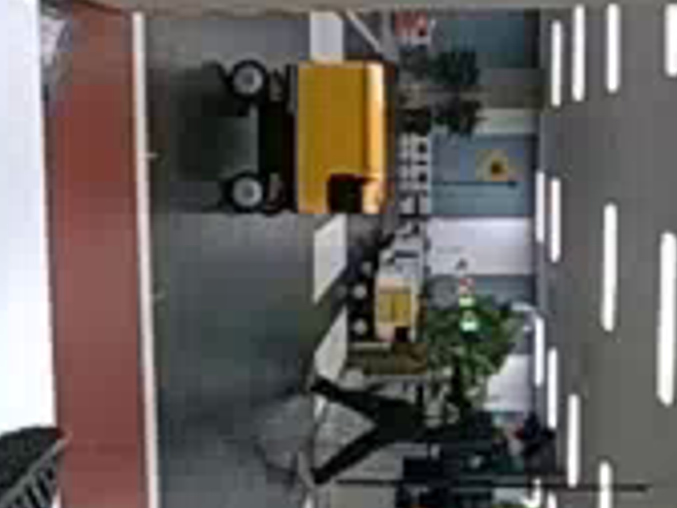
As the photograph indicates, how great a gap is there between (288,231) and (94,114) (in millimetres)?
3194

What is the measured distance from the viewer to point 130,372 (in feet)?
10.02

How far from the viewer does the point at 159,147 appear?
329.5 centimetres

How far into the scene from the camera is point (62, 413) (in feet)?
8.33

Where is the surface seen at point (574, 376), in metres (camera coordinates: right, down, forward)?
(2.237, 1.157, 8.156)

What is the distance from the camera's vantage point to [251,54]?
482.5 cm

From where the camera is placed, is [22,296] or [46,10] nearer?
[22,296]

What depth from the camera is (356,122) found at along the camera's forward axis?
13.428 feet

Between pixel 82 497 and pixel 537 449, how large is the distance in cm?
468.7

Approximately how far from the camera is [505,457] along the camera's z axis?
678.8 centimetres

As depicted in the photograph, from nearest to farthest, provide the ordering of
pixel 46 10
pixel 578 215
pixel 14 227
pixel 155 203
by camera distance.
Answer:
pixel 14 227
pixel 46 10
pixel 155 203
pixel 578 215

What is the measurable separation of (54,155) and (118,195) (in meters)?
0.48

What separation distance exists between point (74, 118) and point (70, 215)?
0.28m

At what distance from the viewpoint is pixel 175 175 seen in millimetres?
3521

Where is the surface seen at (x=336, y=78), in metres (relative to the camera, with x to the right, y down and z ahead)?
(-0.002, -0.831, 4.109)

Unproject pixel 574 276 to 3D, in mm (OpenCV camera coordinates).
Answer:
(2245, 207, 8152)

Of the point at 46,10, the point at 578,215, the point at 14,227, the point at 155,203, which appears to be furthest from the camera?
the point at 578,215

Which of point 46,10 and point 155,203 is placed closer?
point 46,10

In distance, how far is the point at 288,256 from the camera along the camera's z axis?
5.86 meters

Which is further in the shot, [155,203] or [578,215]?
[578,215]

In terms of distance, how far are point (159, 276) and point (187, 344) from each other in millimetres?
496

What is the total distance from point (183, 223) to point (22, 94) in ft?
10.07

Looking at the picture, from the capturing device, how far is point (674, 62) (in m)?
5.91
